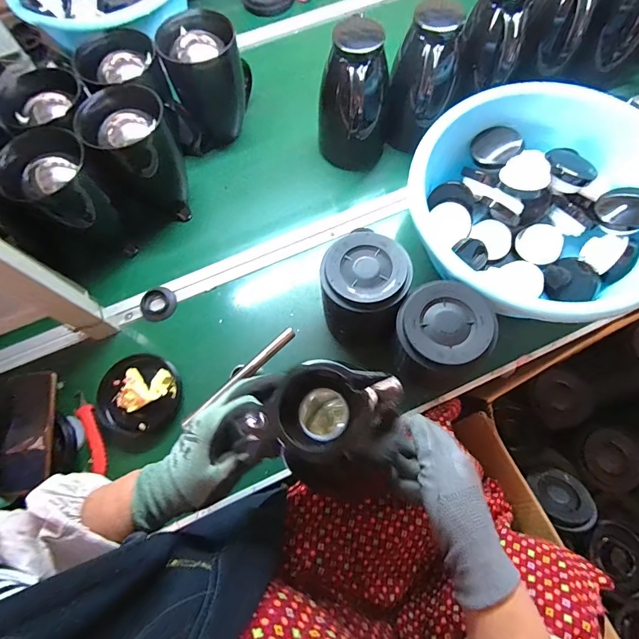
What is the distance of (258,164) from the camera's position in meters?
0.731

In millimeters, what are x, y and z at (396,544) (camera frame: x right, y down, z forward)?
(88, 258, 437)

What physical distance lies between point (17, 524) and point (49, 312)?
30.8cm

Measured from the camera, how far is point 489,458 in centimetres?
58.2

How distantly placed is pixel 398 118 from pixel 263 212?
29.7 cm

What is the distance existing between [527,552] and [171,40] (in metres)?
0.877

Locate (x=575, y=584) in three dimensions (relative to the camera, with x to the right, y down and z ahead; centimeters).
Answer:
(27.3, 28.2, 40.6)

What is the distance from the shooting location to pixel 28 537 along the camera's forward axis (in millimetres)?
310

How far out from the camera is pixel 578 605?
0.386 metres

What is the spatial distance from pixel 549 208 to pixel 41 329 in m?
0.821

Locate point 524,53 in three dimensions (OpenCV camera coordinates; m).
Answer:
(0.375, -0.485, 0.695)

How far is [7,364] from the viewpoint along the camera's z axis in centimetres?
59.5

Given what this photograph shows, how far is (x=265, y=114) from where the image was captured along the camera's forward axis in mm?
750

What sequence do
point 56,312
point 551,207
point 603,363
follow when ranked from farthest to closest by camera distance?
1. point 603,363
2. point 551,207
3. point 56,312

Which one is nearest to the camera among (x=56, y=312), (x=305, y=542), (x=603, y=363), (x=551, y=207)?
(x=305, y=542)

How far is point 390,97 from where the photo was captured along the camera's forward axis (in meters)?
0.659

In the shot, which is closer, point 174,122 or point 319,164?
point 174,122

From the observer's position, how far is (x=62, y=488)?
0.337 meters

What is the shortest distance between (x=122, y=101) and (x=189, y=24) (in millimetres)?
181

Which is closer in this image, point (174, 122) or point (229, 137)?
point (174, 122)

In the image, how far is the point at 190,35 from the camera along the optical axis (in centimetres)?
61.5

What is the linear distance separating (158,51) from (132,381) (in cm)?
50.5
